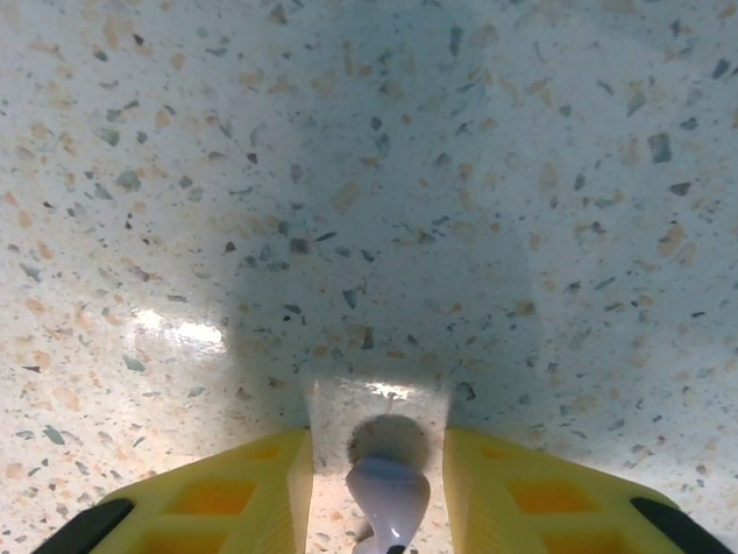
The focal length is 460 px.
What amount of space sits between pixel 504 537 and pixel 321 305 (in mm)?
45

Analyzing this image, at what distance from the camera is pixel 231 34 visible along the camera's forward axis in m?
0.065

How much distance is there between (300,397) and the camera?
8.8 centimetres

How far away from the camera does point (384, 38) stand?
0.065m

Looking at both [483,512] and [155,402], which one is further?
[155,402]

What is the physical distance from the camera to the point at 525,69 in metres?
0.066

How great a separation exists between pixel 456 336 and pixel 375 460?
0.099 ft

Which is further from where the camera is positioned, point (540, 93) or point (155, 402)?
point (155, 402)

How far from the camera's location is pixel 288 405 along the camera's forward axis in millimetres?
89

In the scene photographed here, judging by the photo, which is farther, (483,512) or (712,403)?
(712,403)

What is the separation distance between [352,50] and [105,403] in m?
0.080

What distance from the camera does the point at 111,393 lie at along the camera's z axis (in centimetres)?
8.9

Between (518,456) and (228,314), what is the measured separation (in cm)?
5.6

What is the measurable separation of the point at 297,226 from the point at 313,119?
0.017 m

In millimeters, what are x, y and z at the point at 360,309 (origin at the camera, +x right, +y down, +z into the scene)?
(-2, 6, 81)

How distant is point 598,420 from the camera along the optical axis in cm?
8.9

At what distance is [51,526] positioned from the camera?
4.05 inches

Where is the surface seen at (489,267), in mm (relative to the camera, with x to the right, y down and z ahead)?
(20, -2, 77)

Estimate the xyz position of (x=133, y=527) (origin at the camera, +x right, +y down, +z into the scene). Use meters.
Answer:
(-0.030, 0.032, 0.057)

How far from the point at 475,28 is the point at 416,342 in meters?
0.051

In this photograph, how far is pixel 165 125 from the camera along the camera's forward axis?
7.0 cm
